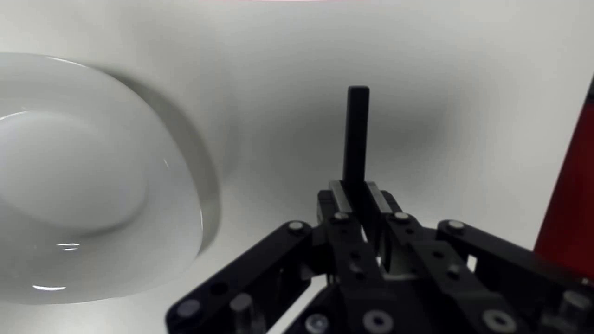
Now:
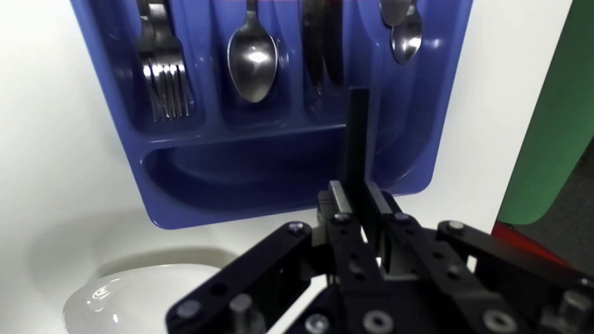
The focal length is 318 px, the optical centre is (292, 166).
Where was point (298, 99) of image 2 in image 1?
out of view
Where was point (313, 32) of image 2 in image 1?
out of view
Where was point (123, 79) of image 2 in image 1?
out of view
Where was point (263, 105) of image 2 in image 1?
out of view
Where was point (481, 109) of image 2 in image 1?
out of view
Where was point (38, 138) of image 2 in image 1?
out of view
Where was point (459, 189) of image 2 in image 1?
out of view
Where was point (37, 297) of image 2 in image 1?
out of view
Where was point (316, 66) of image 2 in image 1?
out of view
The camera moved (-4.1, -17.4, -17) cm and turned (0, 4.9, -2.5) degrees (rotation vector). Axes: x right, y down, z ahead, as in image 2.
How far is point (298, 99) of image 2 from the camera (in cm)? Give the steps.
In image 1: out of view, so can't triangulate
Depth by eye ≈ 26.0 cm
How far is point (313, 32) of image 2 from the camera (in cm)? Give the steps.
In image 1: out of view, so can't triangulate
Depth by eye ≈ 26.6 cm
